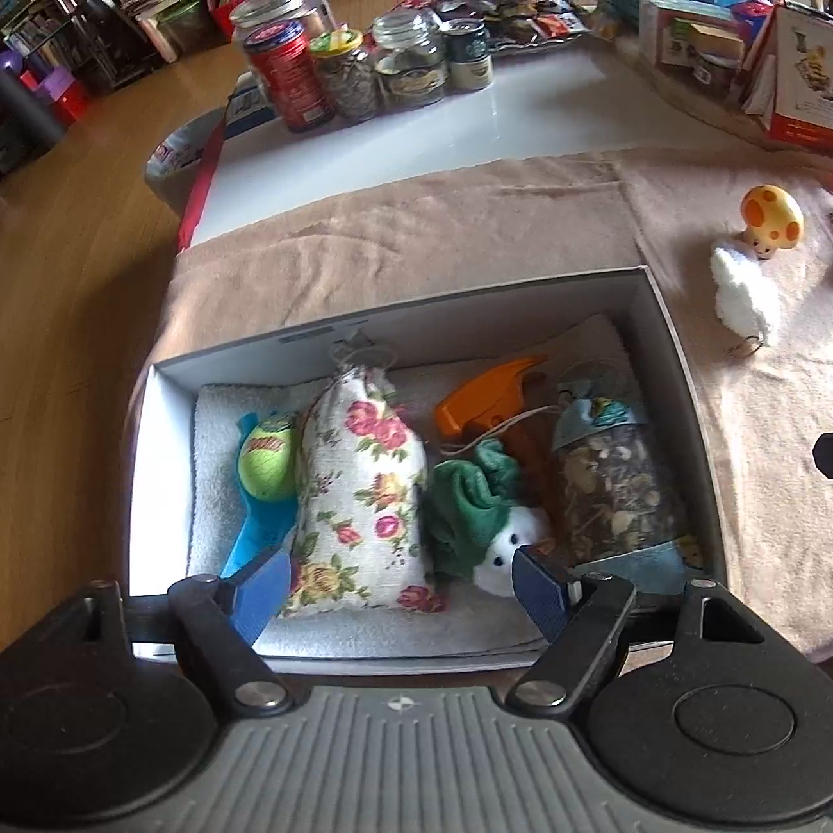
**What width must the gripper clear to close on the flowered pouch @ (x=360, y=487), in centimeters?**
Probably around 7.4 centimeters.

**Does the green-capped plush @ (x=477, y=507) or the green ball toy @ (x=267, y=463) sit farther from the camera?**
The green ball toy, it's more distant.

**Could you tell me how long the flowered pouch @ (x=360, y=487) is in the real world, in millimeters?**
About 148 millimeters, I think.

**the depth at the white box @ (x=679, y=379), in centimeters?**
It's about 22.0 centimeters away.

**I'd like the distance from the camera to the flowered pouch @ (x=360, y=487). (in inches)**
About 10.2 inches from the camera.

